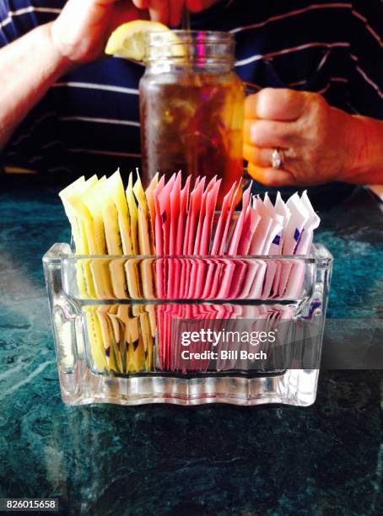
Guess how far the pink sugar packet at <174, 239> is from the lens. 313 millimeters
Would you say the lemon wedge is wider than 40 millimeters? Nope
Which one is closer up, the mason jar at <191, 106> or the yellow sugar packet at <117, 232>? The yellow sugar packet
